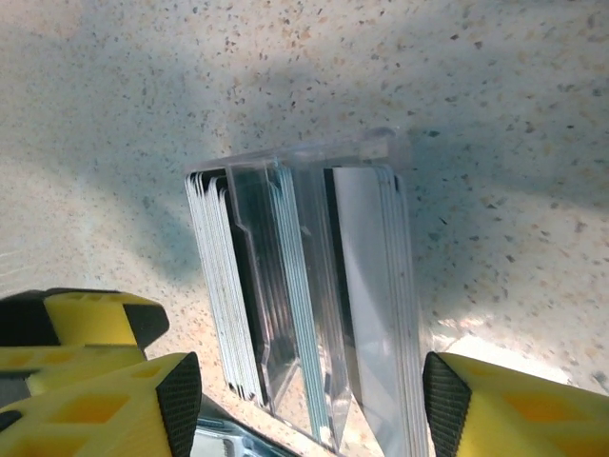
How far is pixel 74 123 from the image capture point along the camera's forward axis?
0.930 ft

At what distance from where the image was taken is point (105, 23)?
0.232 metres

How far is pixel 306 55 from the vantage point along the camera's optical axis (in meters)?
0.159

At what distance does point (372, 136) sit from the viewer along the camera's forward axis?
0.495ft

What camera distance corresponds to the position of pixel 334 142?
16.1 cm

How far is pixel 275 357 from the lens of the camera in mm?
137

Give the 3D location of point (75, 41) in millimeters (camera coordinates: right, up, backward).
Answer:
(-160, 132, -256)

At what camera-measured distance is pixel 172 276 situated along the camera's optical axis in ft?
0.843

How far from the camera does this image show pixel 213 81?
0.192 metres

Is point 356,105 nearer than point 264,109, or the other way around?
point 356,105

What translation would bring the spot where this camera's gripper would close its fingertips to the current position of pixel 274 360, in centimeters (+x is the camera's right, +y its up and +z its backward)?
(-1.3, -1.3, -4.4)

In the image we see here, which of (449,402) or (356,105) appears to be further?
(356,105)

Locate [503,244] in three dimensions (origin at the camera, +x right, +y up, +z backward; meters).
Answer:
(0.071, -0.004, -0.133)

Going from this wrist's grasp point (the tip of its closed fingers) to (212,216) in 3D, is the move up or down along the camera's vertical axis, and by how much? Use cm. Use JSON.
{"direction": "up", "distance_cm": 4.0}

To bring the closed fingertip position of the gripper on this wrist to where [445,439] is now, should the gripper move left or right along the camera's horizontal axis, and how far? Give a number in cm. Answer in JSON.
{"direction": "right", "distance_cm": 2.9}

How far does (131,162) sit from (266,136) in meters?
0.122

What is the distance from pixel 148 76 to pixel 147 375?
0.649 ft

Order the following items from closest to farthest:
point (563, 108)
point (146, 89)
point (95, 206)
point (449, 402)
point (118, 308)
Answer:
1. point (449, 402)
2. point (563, 108)
3. point (118, 308)
4. point (146, 89)
5. point (95, 206)

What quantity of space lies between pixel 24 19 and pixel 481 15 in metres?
0.339

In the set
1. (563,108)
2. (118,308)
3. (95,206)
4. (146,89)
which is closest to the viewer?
(563,108)

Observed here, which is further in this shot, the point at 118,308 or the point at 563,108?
the point at 118,308

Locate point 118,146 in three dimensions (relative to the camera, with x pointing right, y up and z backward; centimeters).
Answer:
(-13.0, 6.0, -25.6)

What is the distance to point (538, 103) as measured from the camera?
0.117m

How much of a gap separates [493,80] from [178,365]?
0.127 metres

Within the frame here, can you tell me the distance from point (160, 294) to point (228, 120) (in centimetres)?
14.7

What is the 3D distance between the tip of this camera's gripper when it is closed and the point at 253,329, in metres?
0.049

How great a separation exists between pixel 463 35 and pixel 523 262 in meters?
0.080
